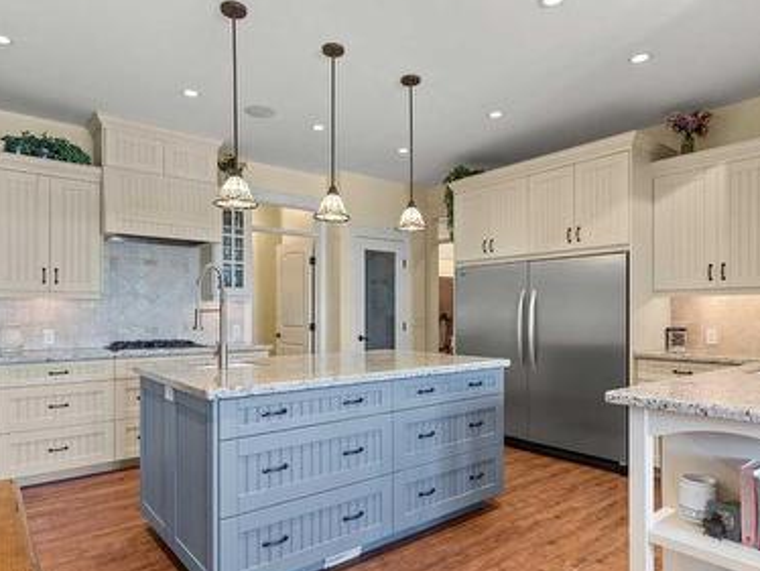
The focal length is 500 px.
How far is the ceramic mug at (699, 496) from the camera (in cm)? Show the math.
Opposite edges: (697, 474), (698, 524)
Physical size ≈ 16.2 cm
Size in pixels = √((698 - 697)² + (524 - 474)²) = 50 px
Depth = focal length · physical size / size in pixels = 500 · 16.2 / 50 = 162.0 cm
